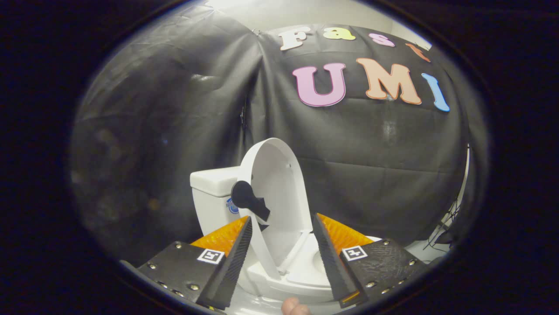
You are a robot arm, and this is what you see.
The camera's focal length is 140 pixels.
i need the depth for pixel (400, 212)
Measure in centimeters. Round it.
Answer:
Somewhere near 52 centimeters.
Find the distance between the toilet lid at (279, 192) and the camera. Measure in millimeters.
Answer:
I'd estimate 405 millimeters.
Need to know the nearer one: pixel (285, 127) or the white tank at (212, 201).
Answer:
the white tank at (212, 201)
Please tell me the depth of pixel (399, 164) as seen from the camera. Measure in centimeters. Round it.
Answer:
Approximately 53 centimeters.
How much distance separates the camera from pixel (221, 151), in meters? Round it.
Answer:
I'd say 0.62 meters.
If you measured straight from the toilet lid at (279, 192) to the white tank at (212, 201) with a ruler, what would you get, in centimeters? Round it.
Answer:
Estimated: 21 centimeters.
